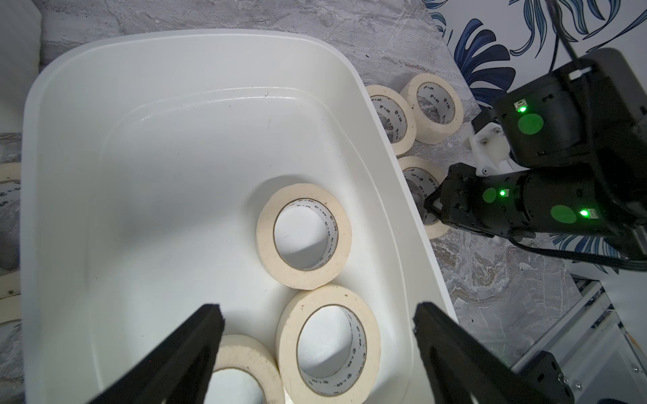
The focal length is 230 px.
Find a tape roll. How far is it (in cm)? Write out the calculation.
Pixel: (347, 386)
Edges: (276, 346), (380, 342)
Size in the image = sqrt((380 - 276)^2 + (346 - 342)^2) = 104 px
Physical size ≈ 11.7 cm
Distance = focal length * physical size / size in the image = 230 * 11.7 / 104 = 25.9 cm
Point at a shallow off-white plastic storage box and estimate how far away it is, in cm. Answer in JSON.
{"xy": [174, 125], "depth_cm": 29.6}
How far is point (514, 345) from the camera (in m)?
0.346
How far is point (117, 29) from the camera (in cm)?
31.3
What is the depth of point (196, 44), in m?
0.250
